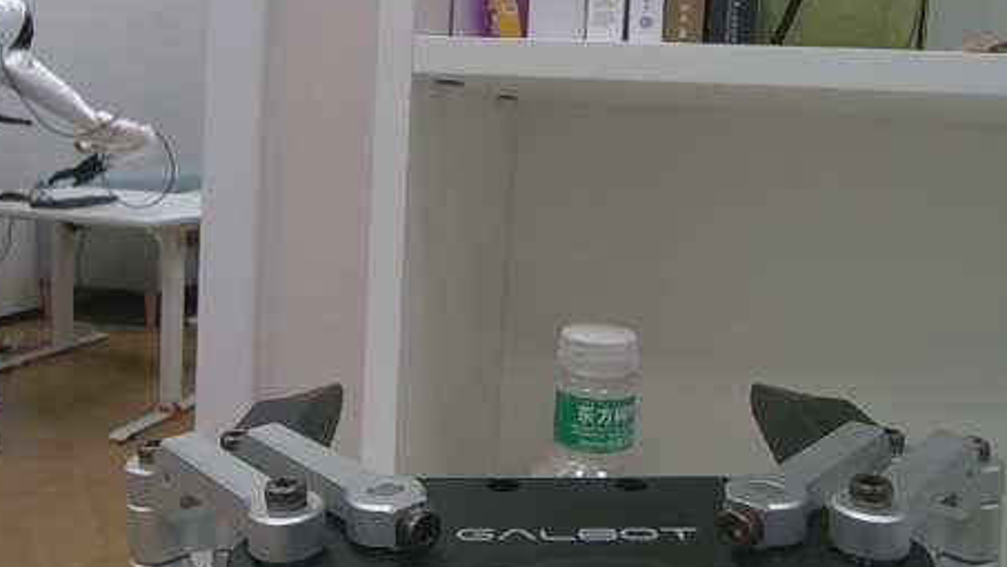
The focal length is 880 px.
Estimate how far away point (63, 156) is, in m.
4.061
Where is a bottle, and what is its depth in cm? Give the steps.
Position in the image: (596, 390)
Endpoints: (555, 396), (634, 411)
Size in pixels = sqrt((634 - 555)^2 + (411 - 396)^2) = 80 px
Real size ≈ 4.0 cm
Distance from the camera = focal length * real size / size in pixels = 880 * 4.0 / 80 = 44.0 cm
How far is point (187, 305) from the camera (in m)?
3.619
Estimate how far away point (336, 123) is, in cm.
69.9
